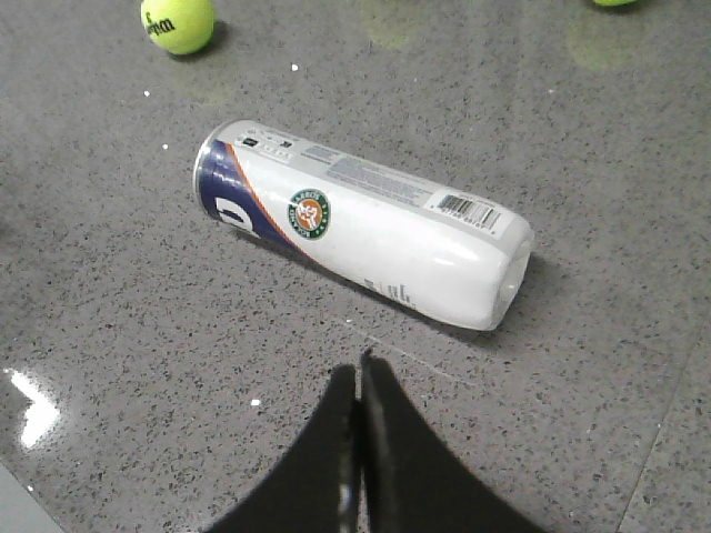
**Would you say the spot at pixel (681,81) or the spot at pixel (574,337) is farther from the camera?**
the spot at pixel (681,81)

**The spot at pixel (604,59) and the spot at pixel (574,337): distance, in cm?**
25.4 cm

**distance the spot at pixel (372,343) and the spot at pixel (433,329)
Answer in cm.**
3.7 cm

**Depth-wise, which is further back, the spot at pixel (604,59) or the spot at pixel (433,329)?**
the spot at pixel (604,59)

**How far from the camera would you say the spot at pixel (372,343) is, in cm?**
31.7 cm

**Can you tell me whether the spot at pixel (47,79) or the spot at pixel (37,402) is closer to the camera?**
the spot at pixel (37,402)

